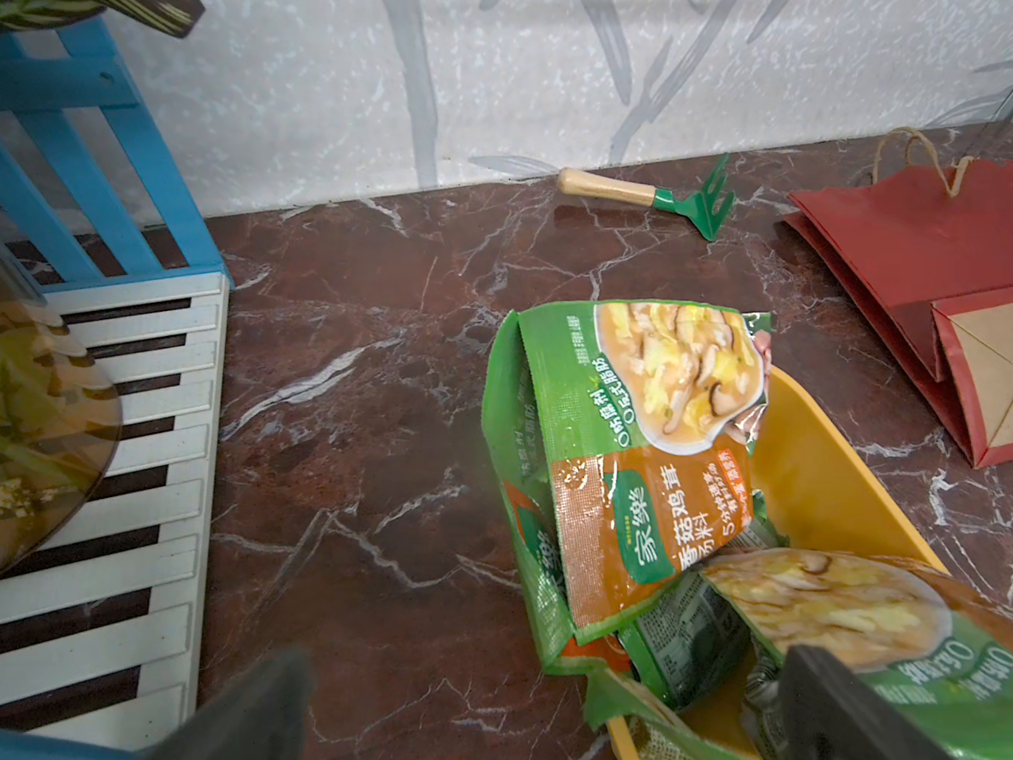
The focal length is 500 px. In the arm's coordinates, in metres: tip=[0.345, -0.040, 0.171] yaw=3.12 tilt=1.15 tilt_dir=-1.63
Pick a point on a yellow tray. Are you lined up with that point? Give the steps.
Yellow tray: pixel (827, 473)
Going straight down, the gripper lands at: (517, 758)
Offset right in the picture ≈ 0.158 m
Offset up in the picture ≈ 0.111 m
Picture right, in the arm's axes = (cos(yaw), sin(yaw)) = (cos(3.12), sin(3.12)) = (-1.000, 0.022)
Picture up, in the arm's axes = (-sin(yaw), cos(yaw)) = (-0.022, -1.000)
Move = offset right × picture right + offset up × picture up = 0.158 × (-1.000, 0.022) + 0.111 × (-0.022, -1.000) = (-0.160, -0.108) m
Goal = tip + move = (0.345, -0.040) + (-0.160, -0.108) = (0.185, -0.148) m
Distance to move = √((-0.160)² + (-0.108)²) = 0.193 m
Lined up (within 0.02 m)? 0.193 ≥ 0.02, so no
